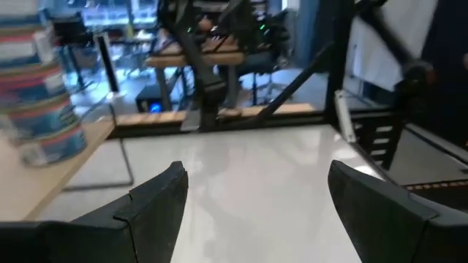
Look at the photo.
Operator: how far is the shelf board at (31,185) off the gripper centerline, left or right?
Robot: 255 millimeters to the left
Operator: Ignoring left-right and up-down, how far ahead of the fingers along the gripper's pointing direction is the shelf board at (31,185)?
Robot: 144 millimeters
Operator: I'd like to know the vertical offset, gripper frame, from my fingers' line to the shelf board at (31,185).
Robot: 97 millimeters down
